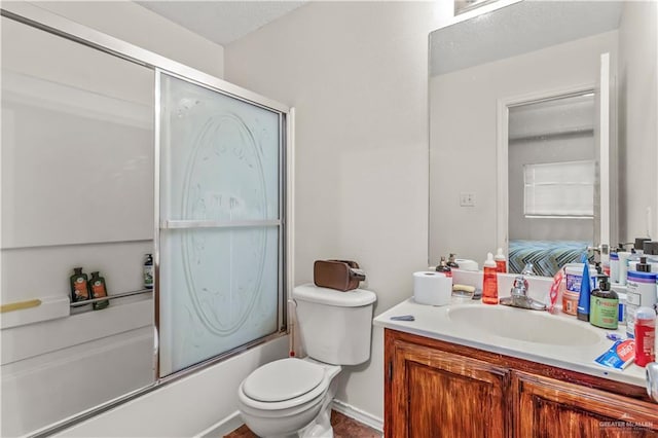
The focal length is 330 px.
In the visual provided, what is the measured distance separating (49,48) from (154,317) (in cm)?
149

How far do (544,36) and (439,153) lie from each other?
592mm

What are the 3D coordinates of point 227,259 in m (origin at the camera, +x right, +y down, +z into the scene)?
(-0.56, 0.23, 1.85)

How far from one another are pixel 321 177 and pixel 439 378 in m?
1.28

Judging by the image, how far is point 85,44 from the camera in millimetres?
1286

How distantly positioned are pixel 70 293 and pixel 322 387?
4.92 ft

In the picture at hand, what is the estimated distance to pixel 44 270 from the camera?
1774 millimetres

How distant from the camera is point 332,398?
175 cm

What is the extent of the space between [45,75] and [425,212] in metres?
2.06

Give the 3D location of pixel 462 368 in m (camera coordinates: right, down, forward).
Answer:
(0.41, 0.46, 1.01)

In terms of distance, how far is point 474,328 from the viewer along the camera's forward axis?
129cm

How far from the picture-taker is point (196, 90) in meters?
1.68

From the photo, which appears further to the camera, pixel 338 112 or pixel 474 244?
pixel 338 112

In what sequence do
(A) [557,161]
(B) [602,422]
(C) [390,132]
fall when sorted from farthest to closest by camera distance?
(C) [390,132], (A) [557,161], (B) [602,422]

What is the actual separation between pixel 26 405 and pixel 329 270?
163 cm

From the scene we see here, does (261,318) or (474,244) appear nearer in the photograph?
(474,244)

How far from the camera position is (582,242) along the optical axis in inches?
49.7

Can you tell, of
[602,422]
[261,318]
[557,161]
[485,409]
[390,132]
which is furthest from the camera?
[261,318]

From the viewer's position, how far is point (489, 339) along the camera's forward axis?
993mm

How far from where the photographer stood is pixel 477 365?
99cm

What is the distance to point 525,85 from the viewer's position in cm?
137

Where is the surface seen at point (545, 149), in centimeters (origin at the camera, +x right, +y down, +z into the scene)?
(87, -28, 133)

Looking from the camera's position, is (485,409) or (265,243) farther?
(265,243)
